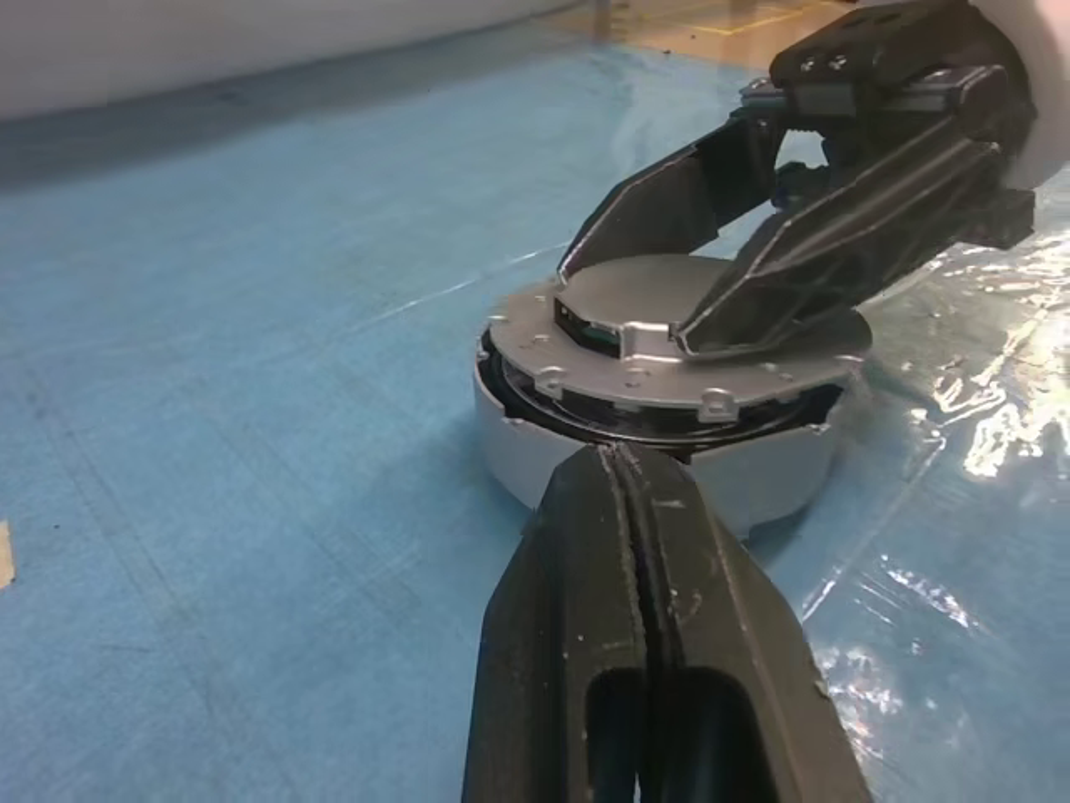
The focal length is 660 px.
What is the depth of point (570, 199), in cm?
34.2
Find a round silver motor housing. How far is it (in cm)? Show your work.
Position in the image: (580, 367)
Endpoints: (476, 362), (842, 414)
Size in pixels = sqrt((842 - 476)^2 + (414 - 362)^2) = 370 px
Physical size ≈ 8.5 cm
Distance from the camera = focal length * physical size / size in pixels = 660 * 8.5 / 370 = 15.2 cm
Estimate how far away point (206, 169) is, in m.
0.400
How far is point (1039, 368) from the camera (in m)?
0.215
